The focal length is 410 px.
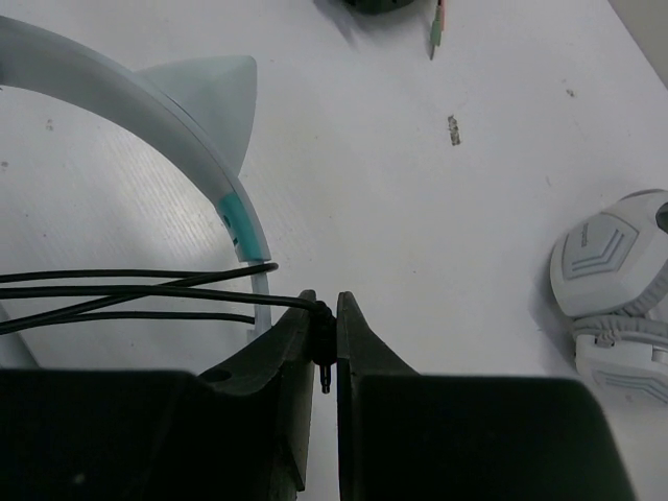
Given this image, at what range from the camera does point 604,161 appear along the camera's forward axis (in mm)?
444

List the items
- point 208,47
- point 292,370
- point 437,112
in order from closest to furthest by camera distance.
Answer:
point 292,370, point 208,47, point 437,112

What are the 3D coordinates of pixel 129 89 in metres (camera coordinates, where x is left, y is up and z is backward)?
(0.062, 0.046, -0.118)

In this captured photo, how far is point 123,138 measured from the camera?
0.308 meters

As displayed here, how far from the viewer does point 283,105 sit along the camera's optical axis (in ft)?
1.148

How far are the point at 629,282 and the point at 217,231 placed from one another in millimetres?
315

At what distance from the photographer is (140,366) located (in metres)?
0.281

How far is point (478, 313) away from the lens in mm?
363

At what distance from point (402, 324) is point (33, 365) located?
26.3 centimetres

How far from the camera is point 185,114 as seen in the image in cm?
12.3

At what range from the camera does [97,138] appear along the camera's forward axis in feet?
0.993

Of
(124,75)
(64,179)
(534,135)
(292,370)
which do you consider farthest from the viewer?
(534,135)

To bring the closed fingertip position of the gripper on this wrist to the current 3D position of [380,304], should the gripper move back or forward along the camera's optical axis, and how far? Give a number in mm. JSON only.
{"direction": "forward", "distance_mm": 190}

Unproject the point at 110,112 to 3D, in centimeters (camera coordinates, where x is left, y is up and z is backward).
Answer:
(7.1, 4.1, -12.3)

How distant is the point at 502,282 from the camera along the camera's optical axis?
376mm

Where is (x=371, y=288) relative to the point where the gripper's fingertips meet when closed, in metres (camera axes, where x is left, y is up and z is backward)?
(-0.029, -0.015, -0.190)

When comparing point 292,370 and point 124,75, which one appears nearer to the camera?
point 292,370

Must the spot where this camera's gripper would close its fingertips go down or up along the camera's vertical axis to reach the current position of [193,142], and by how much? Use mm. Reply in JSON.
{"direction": "up", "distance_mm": 50}

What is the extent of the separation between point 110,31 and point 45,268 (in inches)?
7.54

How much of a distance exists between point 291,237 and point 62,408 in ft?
0.982

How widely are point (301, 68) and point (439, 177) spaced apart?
15.9cm

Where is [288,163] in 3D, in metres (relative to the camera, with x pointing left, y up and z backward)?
(0.045, 0.070, -0.341)

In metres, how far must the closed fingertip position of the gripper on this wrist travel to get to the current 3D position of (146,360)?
0.196

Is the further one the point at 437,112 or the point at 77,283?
the point at 437,112

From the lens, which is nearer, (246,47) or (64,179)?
(64,179)

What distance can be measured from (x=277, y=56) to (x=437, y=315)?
0.265 metres

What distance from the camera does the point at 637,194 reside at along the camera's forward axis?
0.390m
